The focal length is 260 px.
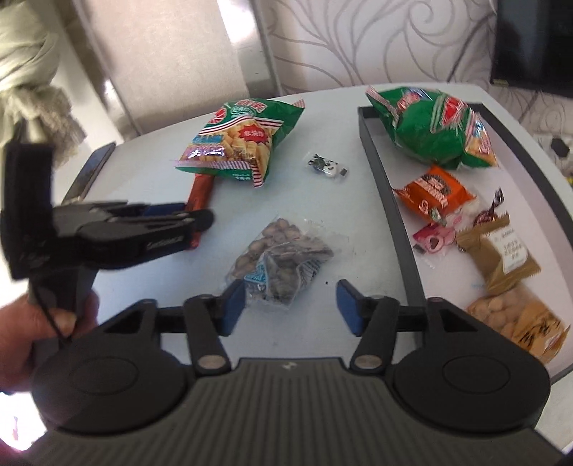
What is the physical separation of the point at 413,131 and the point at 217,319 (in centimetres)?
19.3

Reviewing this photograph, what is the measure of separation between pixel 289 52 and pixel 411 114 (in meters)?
0.372

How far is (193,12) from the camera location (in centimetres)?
33.5

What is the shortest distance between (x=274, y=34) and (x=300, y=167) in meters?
0.330

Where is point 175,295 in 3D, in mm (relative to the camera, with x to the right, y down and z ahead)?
(-104, 68, 215)

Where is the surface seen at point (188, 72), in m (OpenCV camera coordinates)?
(-0.197, -0.283, 0.429)

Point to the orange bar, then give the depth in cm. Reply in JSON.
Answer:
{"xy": [200, 190], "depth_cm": 27.7}

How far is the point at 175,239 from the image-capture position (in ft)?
0.567

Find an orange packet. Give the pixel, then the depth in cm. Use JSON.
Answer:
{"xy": [433, 193], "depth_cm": 19.5}

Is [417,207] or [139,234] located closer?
[139,234]

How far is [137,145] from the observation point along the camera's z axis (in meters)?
0.430

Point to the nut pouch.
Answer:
(283, 258)

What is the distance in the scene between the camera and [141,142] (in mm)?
433

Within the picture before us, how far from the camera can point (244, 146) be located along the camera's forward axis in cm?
23.7

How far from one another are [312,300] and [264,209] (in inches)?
4.18

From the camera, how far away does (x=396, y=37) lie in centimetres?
40.6

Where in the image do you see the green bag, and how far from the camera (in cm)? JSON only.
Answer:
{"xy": [433, 125], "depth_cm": 18.6}

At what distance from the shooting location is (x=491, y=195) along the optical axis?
0.211 m

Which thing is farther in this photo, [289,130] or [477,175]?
[289,130]

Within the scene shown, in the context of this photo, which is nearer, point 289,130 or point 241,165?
point 241,165

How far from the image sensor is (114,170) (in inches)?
15.54
